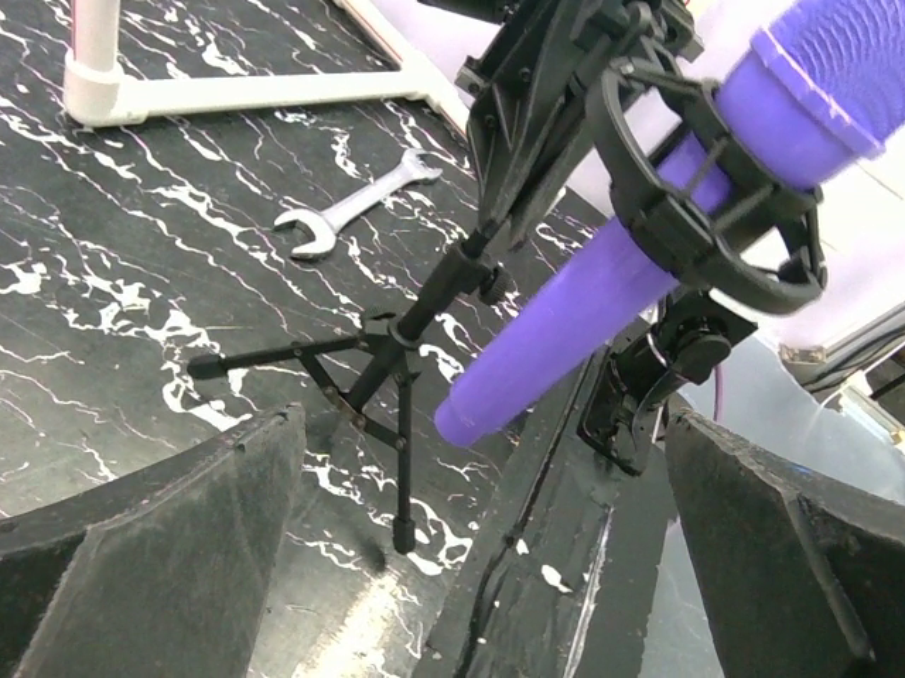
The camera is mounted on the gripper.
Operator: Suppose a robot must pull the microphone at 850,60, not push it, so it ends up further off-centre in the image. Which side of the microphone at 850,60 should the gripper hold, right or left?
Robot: right
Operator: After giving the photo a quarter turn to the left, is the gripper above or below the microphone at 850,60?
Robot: below
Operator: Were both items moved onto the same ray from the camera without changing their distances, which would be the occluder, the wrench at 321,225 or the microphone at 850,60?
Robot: the microphone
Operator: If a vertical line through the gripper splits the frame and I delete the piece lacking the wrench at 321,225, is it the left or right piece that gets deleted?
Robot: right
